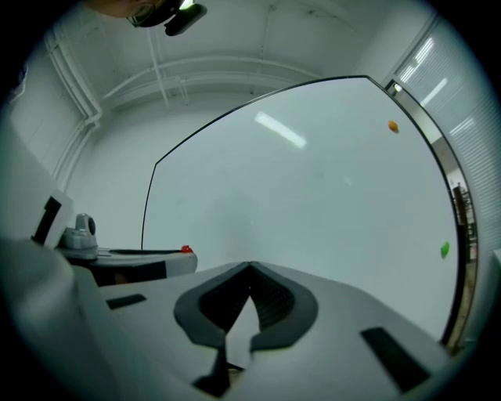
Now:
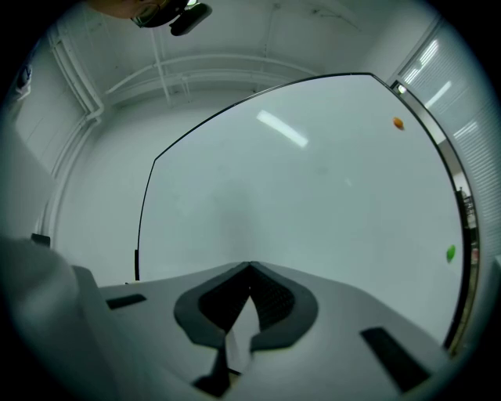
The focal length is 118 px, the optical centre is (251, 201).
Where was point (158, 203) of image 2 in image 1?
[161, 206]
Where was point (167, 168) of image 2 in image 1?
[168, 172]
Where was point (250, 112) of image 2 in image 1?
[249, 115]
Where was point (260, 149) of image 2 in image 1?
[260, 154]
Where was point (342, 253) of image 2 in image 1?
[340, 251]
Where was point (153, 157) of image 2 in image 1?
[154, 162]
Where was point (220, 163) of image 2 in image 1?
[221, 167]
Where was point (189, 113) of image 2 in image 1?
[187, 116]
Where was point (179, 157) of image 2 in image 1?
[180, 161]
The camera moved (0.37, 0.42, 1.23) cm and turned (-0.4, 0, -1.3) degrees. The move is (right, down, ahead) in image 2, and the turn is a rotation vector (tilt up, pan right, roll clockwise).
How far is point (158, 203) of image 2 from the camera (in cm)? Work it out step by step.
Same point in image 1: (161, 206)
Lens distortion: too large to triangulate
Depth: about 43.1 cm
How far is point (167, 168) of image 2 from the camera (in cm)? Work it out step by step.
Same point in image 1: (168, 172)
Lens distortion: too large to triangulate
Depth: about 47.5 cm
